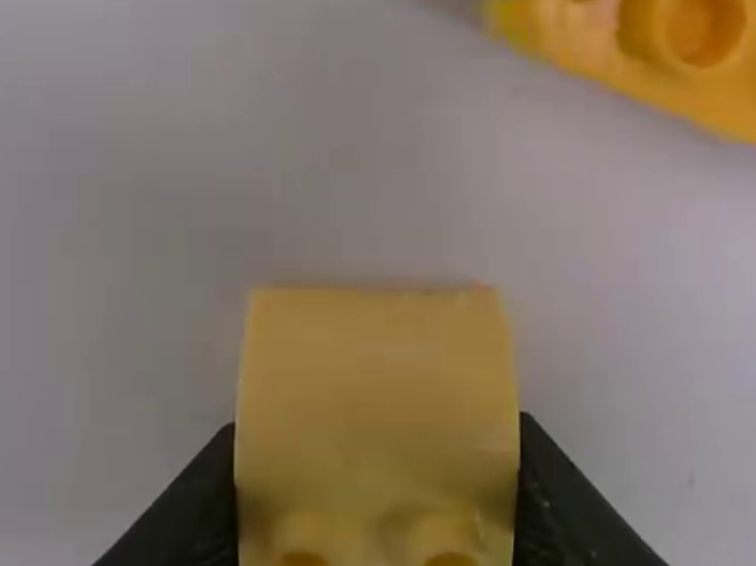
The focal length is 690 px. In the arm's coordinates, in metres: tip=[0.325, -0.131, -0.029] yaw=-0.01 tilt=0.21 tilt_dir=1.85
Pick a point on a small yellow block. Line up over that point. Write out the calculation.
Small yellow block: pixel (376, 395)
Where the gripper would land: (376, 457)
Error right in the image ≈ 0.001 m
Error up in the image ≈ 0.018 m
Image right, in the arm's axes = (cos(yaw), sin(yaw)) = (cos(-0.01), sin(-0.01)) = (1.000, -0.010)
Image up, in the arm's axes = (-sin(yaw), cos(yaw)) = (0.010, 1.000)
Move = error right × image right + error up × image up = 0.001 × (1.000, -0.010) + 0.018 × (0.010, 1.000) = (0.001, 0.018) m
Target = tip + move = (0.325, -0.131) + (0.001, 0.018) = (0.326, -0.113) m
Length of the move = √(0.001² + 0.018²) = 0.018 m
Lined up to begin with (within 0.02 m)? 0.018 < 0.02, so yes
